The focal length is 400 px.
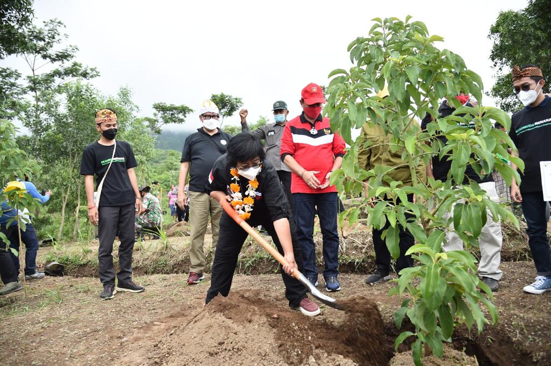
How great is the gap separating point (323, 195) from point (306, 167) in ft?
0.95

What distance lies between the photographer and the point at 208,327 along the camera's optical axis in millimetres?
2430

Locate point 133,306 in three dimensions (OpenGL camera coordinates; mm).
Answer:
(-1304, -1138, -3639)

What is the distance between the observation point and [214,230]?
4277 mm

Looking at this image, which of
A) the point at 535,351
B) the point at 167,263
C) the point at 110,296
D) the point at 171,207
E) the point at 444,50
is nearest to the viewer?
the point at 444,50

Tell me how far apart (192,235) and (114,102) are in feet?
32.9

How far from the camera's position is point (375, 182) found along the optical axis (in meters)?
2.10

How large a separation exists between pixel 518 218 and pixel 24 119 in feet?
41.3

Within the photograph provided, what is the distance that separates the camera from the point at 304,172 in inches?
131

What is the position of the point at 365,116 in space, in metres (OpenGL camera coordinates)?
(0.42, 0.31, -1.87)

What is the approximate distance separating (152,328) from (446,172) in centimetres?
267

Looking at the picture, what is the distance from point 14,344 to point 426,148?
10.4 ft

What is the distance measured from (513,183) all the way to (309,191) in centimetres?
183

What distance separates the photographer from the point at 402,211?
1.85m

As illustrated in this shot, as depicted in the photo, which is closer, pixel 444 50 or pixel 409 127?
pixel 444 50

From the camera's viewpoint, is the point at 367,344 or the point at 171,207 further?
the point at 171,207

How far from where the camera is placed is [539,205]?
311 centimetres

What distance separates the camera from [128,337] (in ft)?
9.42

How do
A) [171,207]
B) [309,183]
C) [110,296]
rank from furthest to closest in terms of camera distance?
[171,207], [110,296], [309,183]

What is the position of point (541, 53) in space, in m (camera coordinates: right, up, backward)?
(6.43, 3.13, -9.56)

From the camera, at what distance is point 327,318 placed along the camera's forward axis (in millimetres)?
2795

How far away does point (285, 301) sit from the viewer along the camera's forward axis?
3418mm

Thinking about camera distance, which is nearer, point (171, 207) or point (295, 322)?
point (295, 322)
